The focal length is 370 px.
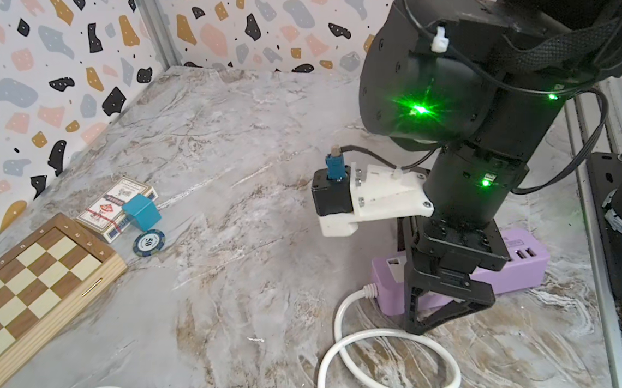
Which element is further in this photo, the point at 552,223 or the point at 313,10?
the point at 313,10

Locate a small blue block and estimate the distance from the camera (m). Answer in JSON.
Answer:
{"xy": [141, 212], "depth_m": 0.455}

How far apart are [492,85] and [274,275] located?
271 mm

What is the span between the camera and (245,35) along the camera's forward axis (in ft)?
2.464

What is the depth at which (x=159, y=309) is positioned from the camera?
1.259 feet

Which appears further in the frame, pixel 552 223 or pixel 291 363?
pixel 552 223

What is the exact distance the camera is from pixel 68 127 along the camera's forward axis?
1.986 ft

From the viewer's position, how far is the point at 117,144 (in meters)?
0.614

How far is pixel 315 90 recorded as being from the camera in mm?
664

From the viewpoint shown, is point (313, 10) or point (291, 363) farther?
point (313, 10)

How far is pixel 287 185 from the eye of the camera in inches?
19.83

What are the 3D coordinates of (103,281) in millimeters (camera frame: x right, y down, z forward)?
(-233, 94, 402)

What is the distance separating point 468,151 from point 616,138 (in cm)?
38.3

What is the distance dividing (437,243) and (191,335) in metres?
0.252

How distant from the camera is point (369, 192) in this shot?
0.293 meters

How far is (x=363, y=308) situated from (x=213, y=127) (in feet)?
1.289

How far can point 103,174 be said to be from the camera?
0.560 meters

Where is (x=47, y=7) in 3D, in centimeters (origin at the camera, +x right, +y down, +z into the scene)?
(-38.5, -25.1, 57.2)
